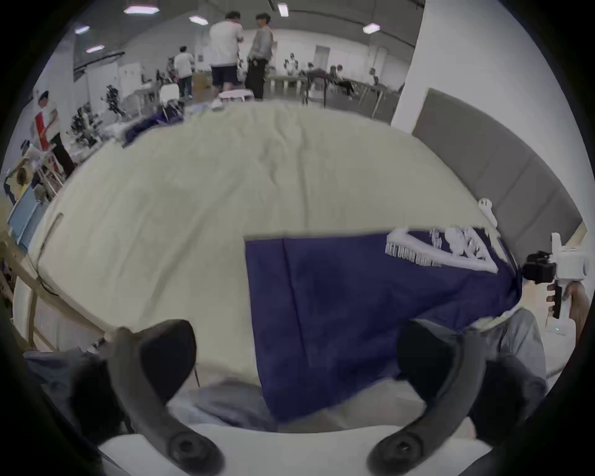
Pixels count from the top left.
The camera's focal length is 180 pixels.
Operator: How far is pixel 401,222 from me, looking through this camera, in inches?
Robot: 12.6
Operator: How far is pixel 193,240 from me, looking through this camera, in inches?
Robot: 9.3
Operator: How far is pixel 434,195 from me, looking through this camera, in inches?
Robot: 16.7
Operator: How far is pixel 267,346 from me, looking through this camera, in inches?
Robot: 6.4
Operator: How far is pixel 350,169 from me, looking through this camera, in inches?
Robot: 15.7
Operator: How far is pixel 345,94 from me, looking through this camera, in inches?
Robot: 198.5
